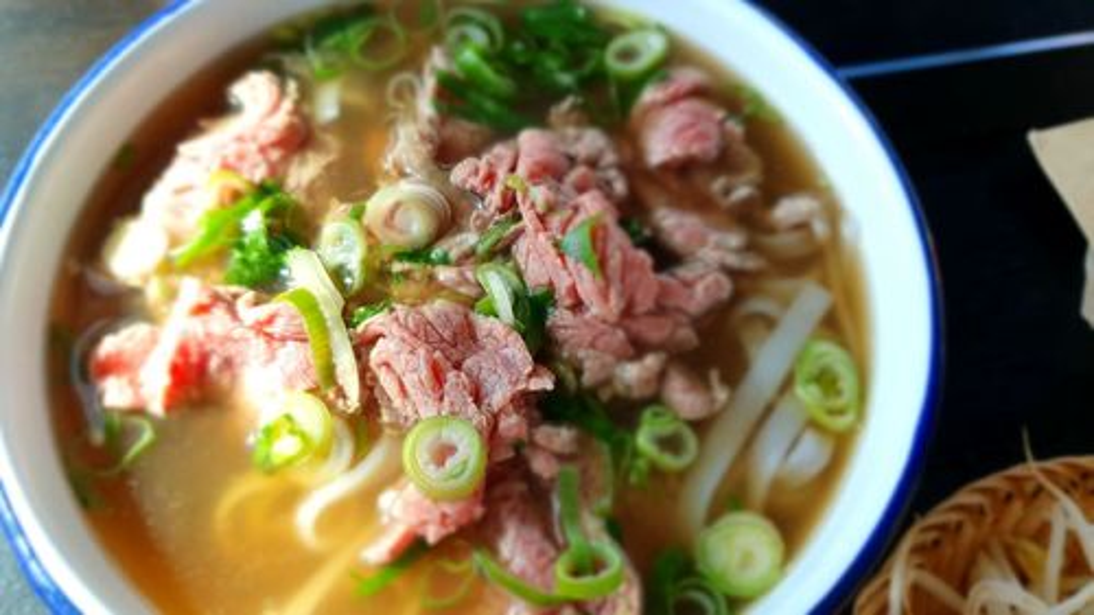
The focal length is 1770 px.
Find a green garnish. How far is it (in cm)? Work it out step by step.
Position in the image: (246, 235)
Edges: (178, 265), (294, 206)
Apparent size = √((294 − 178)² + (265 − 206)²) = 130 px
Physical size ≈ 2.5 cm
Depth = focal length × physical size / apparent size = 1770 × 2.5 / 130 = 34.0 cm
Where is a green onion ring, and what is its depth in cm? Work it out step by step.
Position in the image: (828, 384)
Edges: (815, 340), (843, 430)
Apparent size = √((843 − 815)² + (430 − 340)²) = 94 px
Physical size ≈ 2.2 cm
Depth = focal length × physical size / apparent size = 1770 × 2.2 / 94 = 41.4 cm
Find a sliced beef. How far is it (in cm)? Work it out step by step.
Position in the image: (204, 353)
Edges: (90, 370), (307, 338)
Apparent size = √((307 − 90)² + (370 − 338)²) = 219 px
Physical size ≈ 4.7 cm
Depth = focal length × physical size / apparent size = 1770 × 4.7 / 219 = 38.0 cm
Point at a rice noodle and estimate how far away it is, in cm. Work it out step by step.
Position in the image: (749, 403)
Edges: (683, 528), (817, 285)
Apparent size = √((817 − 683)² + (528 − 285)²) = 277 px
Physical size ≈ 6.3 cm
Depth = focal length × physical size / apparent size = 1770 × 6.3 / 277 = 40.3 cm
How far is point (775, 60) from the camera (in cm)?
41.4
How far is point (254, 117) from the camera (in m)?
0.408
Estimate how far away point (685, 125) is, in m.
0.417
